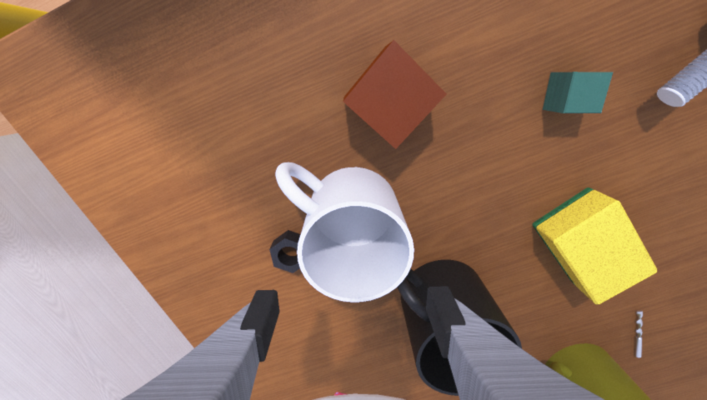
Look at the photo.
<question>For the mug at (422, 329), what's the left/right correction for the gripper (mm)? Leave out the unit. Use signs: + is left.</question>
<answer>-57</answer>
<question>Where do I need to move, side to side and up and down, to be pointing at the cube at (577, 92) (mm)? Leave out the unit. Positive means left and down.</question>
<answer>(-162, -91)</answer>
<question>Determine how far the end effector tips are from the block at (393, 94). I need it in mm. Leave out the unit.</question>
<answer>131</answer>
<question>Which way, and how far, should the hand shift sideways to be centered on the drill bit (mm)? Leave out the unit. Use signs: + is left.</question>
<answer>-316</answer>
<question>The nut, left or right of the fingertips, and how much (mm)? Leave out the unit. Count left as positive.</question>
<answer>65</answer>
